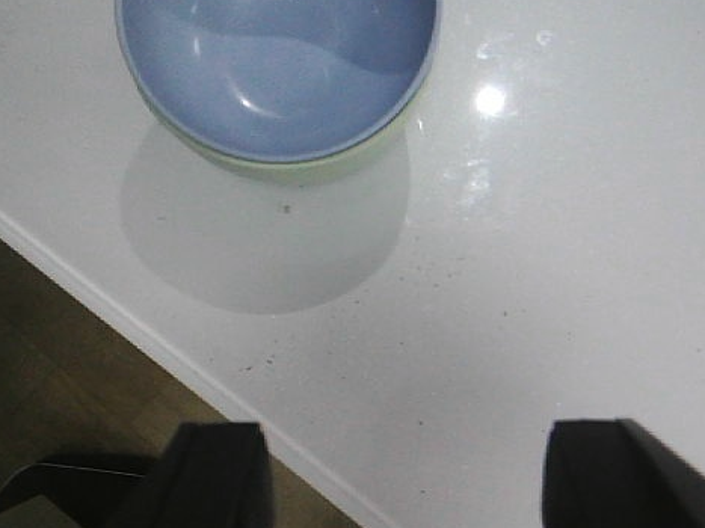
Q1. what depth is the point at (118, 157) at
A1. 391mm

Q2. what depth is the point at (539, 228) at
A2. 376mm

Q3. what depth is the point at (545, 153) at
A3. 392mm

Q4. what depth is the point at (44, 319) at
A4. 1115mm

